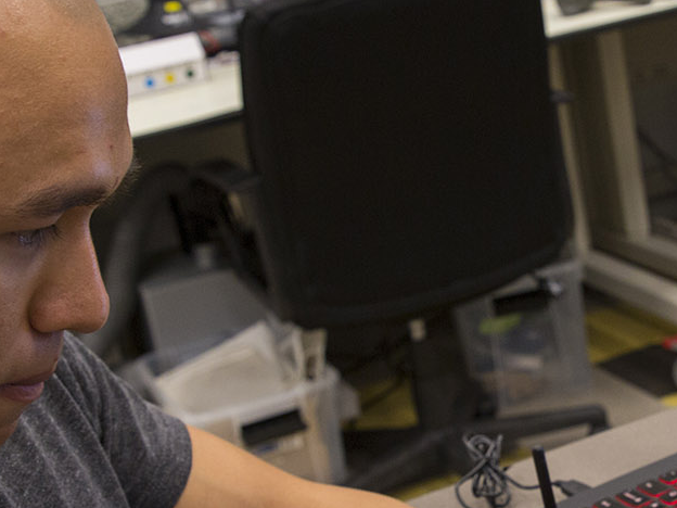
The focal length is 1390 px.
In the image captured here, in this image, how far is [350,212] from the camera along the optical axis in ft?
7.33

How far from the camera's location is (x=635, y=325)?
3.26 meters

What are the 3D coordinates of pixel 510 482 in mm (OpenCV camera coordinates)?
(139, 185, 1114)

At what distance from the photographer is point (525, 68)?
2.31 m

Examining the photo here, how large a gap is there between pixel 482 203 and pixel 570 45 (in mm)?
1332

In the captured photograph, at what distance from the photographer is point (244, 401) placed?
2615mm

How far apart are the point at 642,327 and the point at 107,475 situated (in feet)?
8.04

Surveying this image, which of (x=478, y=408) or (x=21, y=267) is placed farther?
(x=478, y=408)

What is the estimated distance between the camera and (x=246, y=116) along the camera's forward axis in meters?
2.19

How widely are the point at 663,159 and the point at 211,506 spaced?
313 centimetres

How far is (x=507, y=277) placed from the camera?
7.82 ft

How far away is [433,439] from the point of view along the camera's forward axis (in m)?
2.57

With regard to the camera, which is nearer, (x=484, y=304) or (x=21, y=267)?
(x=21, y=267)

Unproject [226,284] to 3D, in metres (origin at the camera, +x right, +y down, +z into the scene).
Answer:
(-0.22, 0.06, 2.78)

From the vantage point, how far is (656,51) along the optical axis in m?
3.86

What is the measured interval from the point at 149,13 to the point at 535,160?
1.12 m

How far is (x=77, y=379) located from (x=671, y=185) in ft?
10.5

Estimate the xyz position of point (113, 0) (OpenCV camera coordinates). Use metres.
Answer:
(-0.46, -0.52, 2.96)

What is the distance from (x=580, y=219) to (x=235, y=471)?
2.72 m

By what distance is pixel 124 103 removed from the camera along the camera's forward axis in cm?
71
